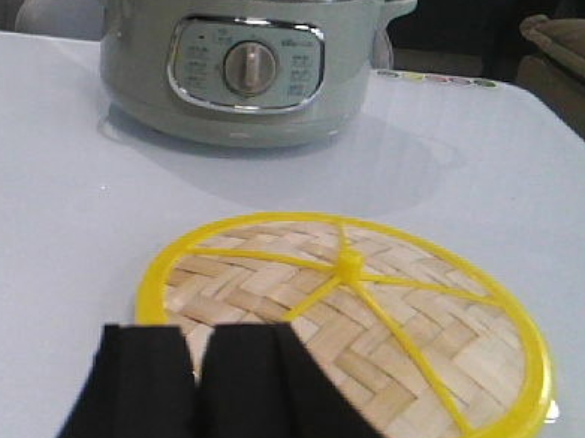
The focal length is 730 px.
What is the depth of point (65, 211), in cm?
51.1
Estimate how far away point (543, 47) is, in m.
1.596
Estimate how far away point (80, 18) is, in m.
0.959
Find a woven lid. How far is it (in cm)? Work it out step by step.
Position in the image: (419, 338)
Edges: (176, 241), (545, 414)
Size in the image = √((545 - 176)² + (414 - 241)²) = 408 px
Actual size ≈ 21.5 cm
Distance = focal length × actual size / size in the image = 730 × 21.5 / 408 = 38.5 cm
